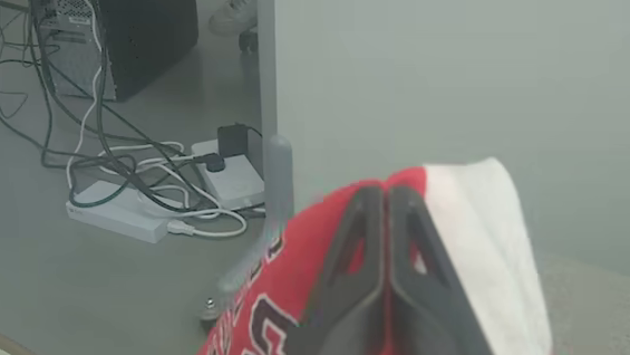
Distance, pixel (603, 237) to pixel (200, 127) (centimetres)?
103.9
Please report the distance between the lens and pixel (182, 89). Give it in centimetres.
162.7
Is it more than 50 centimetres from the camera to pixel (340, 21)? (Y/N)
Y
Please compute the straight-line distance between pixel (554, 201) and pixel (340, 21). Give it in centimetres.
34.2
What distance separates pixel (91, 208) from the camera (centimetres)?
106.5
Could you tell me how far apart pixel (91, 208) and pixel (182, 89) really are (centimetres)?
64.1
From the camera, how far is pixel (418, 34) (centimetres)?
62.9
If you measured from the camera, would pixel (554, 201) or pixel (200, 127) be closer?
pixel (554, 201)
